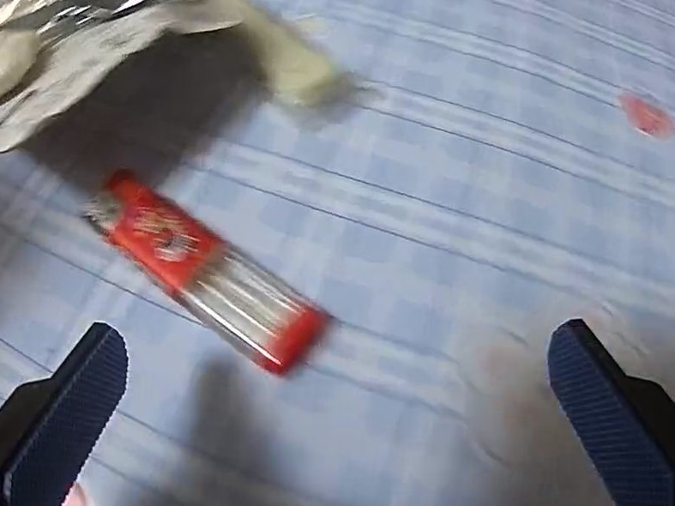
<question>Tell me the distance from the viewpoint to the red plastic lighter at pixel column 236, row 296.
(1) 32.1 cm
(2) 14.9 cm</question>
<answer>2</answer>
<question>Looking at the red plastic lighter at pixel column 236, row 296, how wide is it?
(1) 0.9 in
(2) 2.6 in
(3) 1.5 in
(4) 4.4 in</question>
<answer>1</answer>
